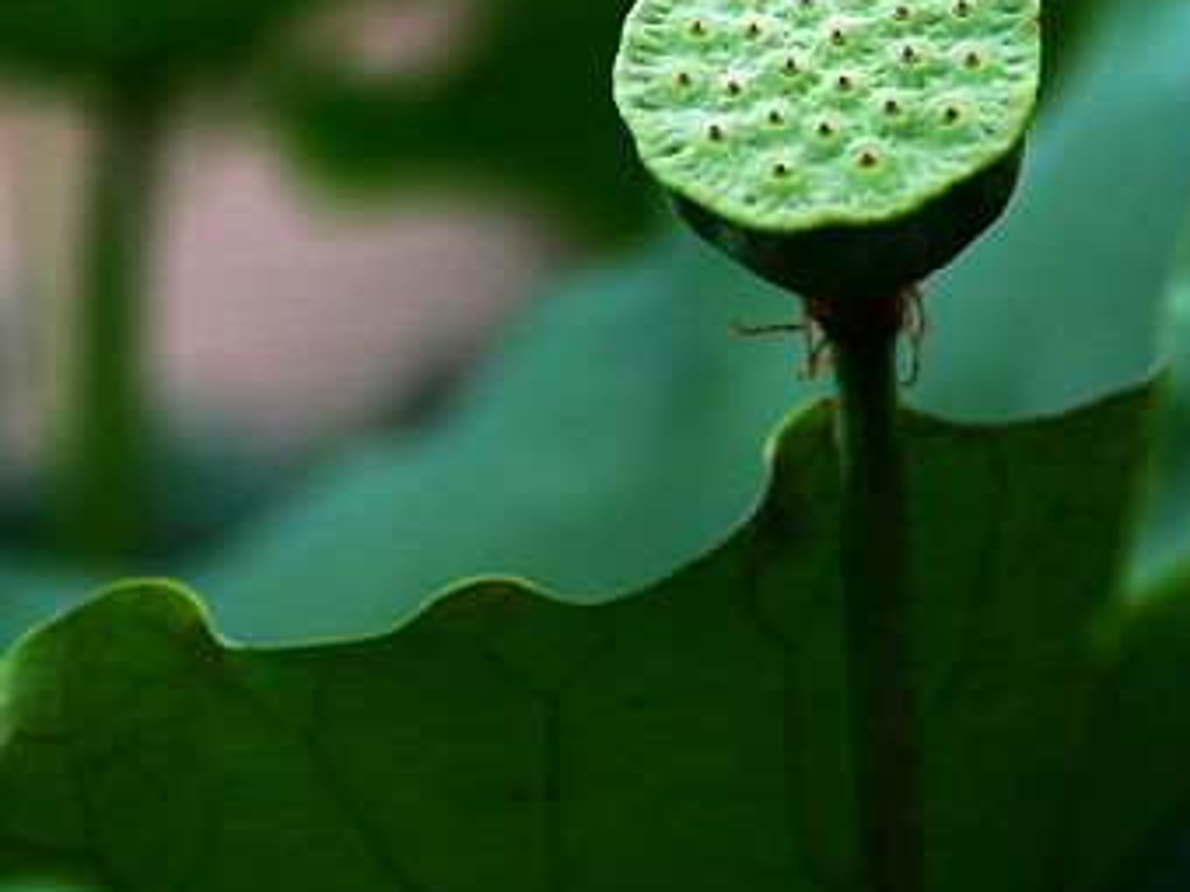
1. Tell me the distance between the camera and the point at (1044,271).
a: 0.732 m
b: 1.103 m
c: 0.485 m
b
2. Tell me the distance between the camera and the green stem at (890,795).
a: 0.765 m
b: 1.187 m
a
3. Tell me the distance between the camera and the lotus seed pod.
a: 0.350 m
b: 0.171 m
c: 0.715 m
c
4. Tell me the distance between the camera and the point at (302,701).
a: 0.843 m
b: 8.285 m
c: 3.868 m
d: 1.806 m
a
